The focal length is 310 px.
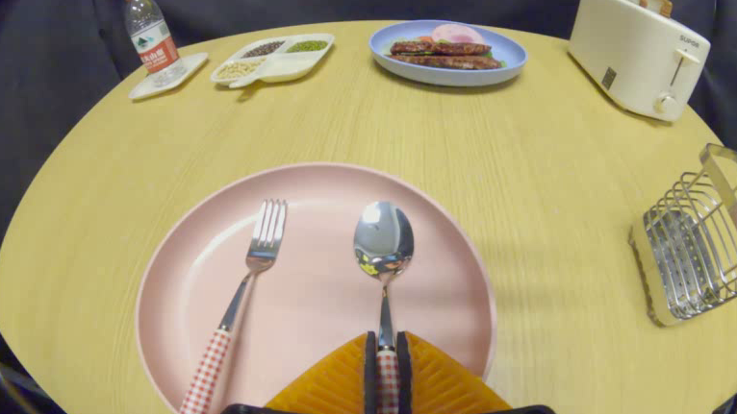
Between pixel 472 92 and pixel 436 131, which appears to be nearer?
pixel 436 131

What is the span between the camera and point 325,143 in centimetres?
26.1

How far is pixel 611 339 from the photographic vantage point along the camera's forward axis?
0.131 meters

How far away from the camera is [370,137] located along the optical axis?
10.30 inches

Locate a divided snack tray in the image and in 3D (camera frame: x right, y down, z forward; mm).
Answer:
(272, 58), at (-135, -229, 359)

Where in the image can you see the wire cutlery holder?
(709, 236)

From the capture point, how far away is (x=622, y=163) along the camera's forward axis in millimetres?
222

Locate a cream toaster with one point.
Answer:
(638, 49)

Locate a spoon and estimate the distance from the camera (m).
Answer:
(384, 240), 0.179 m

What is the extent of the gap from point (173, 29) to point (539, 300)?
3.151 ft

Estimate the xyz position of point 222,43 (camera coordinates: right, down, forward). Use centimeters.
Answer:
(-31.3, -38.2, 50.2)

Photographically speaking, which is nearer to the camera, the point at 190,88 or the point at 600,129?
the point at 600,129

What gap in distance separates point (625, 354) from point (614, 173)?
0.186 m

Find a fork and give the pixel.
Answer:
[234,314]

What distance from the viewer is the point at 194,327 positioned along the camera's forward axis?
6.05 inches

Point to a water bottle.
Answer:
(151, 43)

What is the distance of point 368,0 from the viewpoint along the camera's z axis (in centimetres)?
52.2

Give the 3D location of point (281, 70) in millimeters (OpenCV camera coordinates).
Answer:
(-110, -189, 334)

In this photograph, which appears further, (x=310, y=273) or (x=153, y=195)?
(x=153, y=195)

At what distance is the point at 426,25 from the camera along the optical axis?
0.391 meters

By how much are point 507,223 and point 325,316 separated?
0.136 m

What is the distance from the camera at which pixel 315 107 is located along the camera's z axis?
0.300m

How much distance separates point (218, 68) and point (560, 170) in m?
0.444
